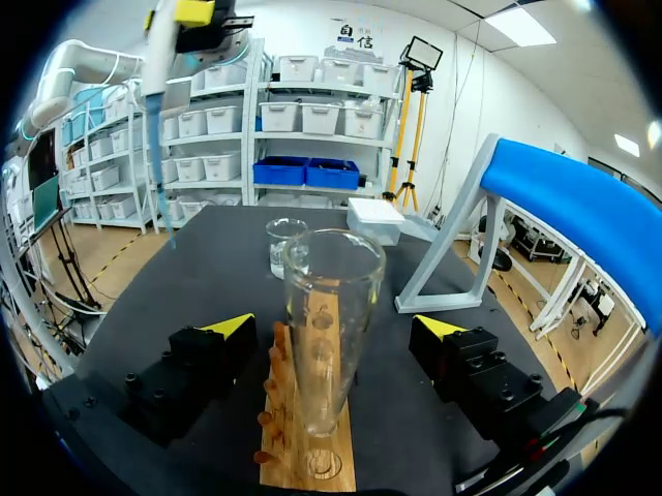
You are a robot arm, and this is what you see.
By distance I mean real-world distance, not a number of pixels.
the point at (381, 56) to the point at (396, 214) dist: 2.17 m
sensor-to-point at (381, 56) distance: 1.60 m
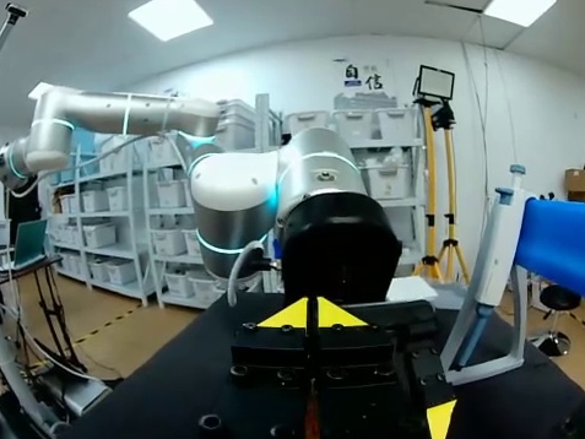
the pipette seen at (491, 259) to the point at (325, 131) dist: 0.26 m
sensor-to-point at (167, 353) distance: 0.40 m
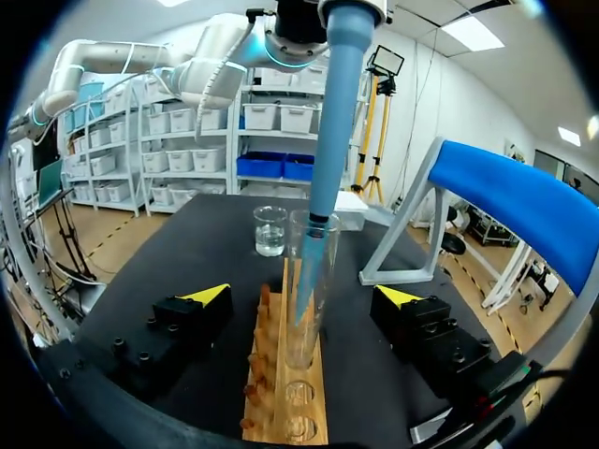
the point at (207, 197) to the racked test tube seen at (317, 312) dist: 0.63 m
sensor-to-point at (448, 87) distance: 1.76 m
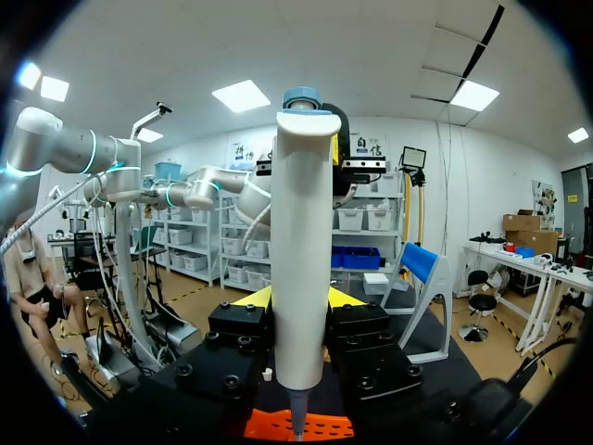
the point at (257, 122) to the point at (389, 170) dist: 2.24 m
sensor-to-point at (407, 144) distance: 2.41 m
